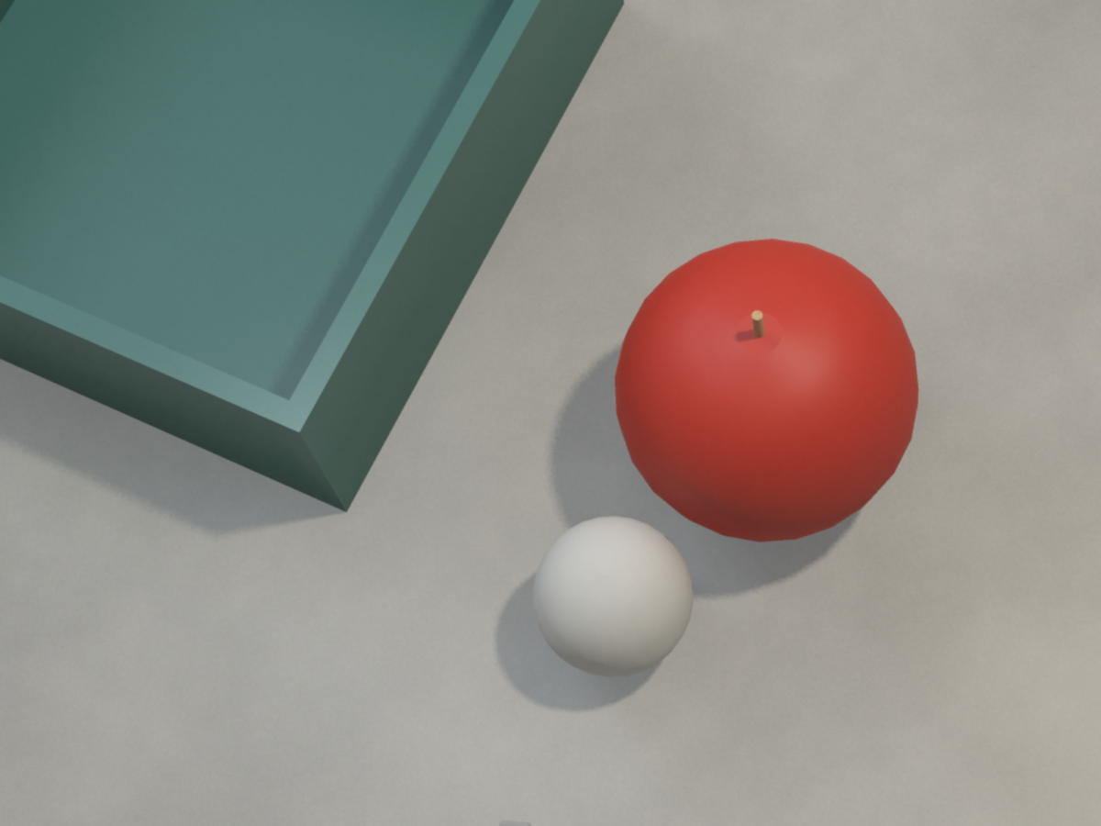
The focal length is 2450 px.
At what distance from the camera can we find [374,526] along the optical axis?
645 mm

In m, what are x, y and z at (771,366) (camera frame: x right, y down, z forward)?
(0.052, -0.011, 0.574)

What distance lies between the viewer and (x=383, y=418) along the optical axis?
0.646 meters

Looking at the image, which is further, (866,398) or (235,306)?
(235,306)

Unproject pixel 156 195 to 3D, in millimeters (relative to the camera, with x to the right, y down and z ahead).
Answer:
(-111, -61, 688)

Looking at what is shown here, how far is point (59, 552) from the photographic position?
2.145 feet

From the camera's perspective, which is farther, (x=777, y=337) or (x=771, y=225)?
(x=771, y=225)

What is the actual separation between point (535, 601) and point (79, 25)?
235 millimetres

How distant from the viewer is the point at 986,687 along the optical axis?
608mm

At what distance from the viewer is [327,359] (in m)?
0.602

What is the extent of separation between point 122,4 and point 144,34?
0.013 meters

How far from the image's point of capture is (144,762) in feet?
2.062

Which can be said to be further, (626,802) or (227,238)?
(227,238)

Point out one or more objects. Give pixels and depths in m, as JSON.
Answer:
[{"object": "ball", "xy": [612, 597], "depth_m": 0.589}]

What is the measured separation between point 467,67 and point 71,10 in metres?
0.121

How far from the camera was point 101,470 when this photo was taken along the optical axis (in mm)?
662

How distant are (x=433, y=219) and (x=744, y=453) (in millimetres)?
107

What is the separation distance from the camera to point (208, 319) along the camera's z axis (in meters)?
0.671
